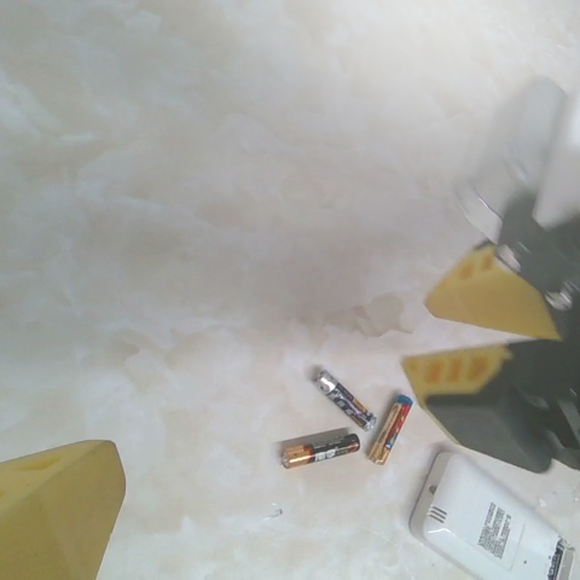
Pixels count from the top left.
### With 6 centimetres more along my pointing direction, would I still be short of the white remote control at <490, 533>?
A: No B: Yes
B

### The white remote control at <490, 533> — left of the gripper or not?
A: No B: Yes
A

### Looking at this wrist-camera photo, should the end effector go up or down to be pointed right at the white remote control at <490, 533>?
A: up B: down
B

